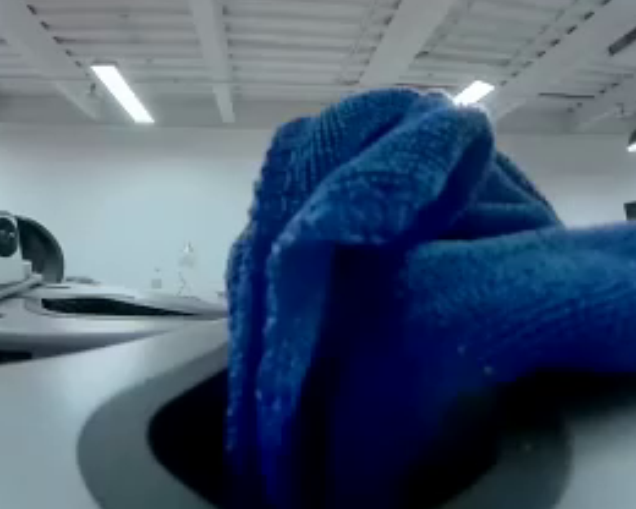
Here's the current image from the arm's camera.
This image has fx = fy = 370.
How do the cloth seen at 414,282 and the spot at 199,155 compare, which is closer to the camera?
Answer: cloth seen at 414,282
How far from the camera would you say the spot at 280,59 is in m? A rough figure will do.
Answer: 3.0
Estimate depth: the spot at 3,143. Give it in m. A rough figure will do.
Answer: 3.4
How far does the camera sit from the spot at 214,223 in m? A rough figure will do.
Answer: 3.8
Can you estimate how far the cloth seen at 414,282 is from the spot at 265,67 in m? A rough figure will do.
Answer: 3.6
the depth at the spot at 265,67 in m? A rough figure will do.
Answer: 3.2
